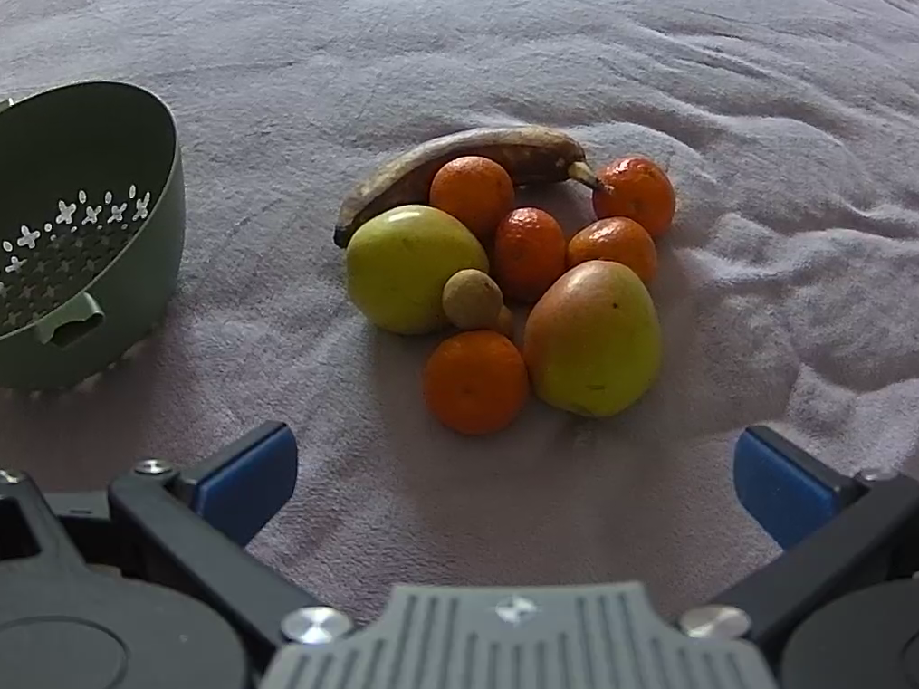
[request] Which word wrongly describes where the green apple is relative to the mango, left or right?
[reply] right
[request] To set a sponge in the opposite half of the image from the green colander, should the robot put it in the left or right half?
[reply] right
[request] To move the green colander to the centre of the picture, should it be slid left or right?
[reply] right
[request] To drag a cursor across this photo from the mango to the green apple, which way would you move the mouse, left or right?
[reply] left
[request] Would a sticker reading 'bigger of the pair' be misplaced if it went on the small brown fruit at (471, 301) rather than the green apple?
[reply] yes
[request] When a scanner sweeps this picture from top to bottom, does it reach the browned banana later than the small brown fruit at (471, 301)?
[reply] no
